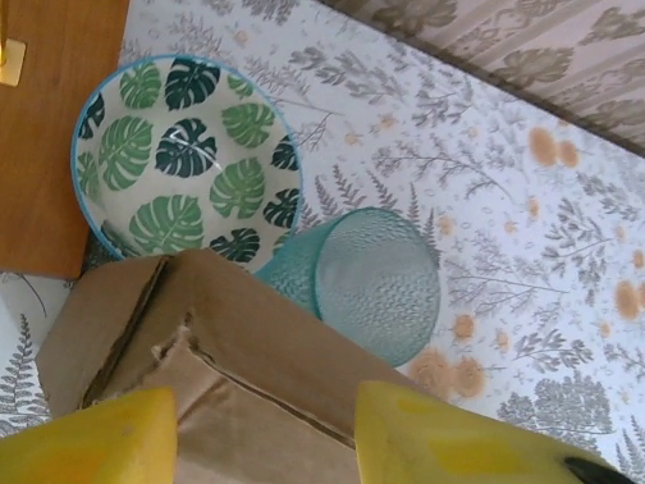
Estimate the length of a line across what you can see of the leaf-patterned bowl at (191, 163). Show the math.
Actual size ≈ 12.0 cm
Edge pixels: (71, 147), (299, 171)
Apparent size = √((299 - 71)² + (171 - 147)²) = 229 px
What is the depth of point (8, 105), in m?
0.251
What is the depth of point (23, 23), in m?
0.261
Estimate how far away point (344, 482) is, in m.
0.128
